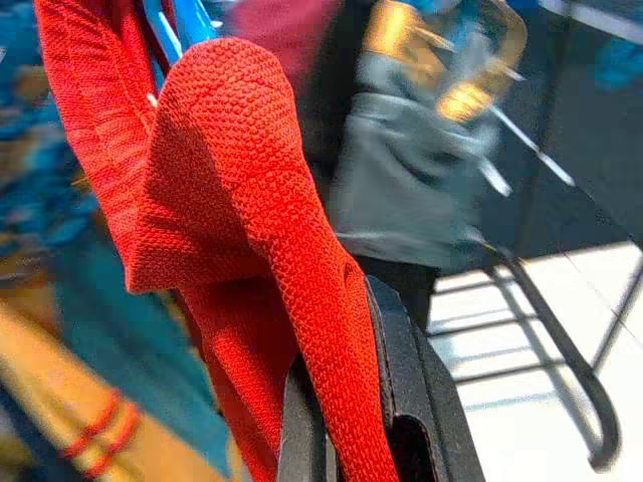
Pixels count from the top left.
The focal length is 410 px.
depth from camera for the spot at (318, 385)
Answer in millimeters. 61
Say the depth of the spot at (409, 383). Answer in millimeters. 66
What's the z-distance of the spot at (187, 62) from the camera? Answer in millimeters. 66
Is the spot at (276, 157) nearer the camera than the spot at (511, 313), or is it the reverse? spot at (276, 157)
